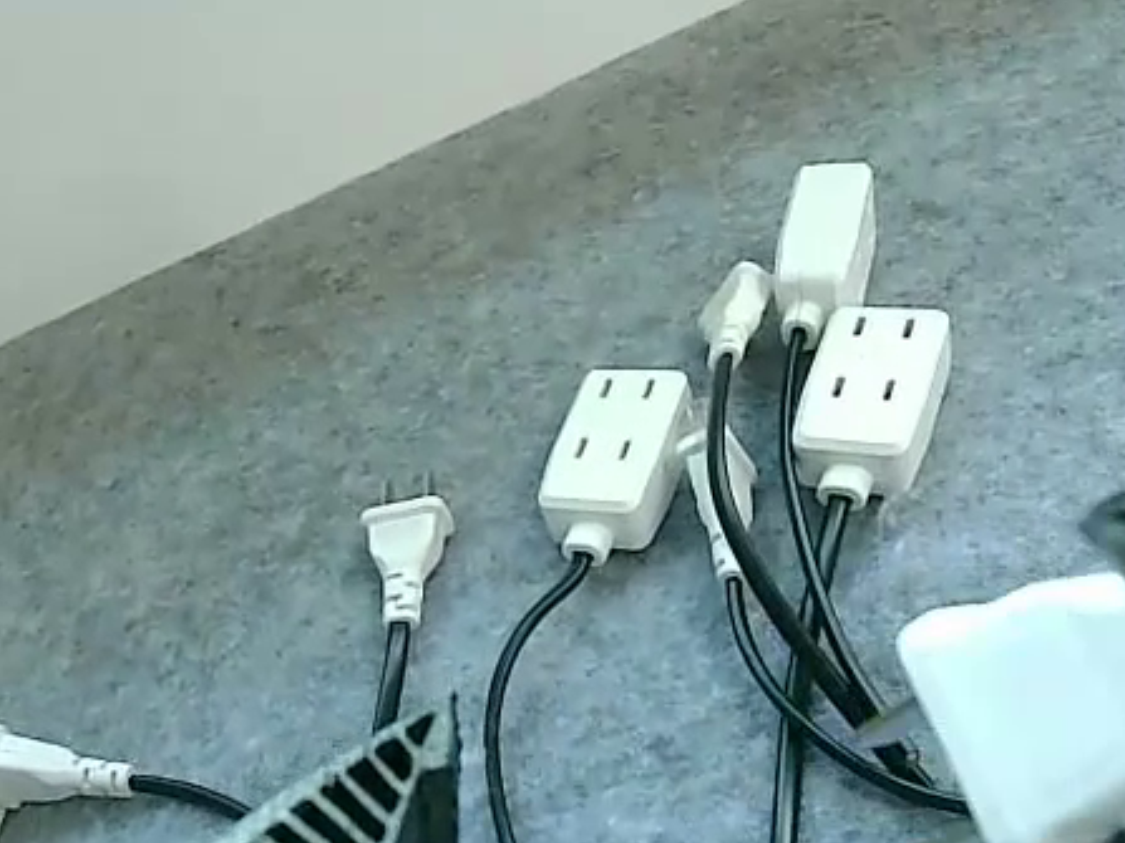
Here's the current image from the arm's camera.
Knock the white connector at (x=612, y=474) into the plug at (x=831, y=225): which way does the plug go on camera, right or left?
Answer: Right
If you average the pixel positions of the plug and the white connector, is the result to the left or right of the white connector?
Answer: Right
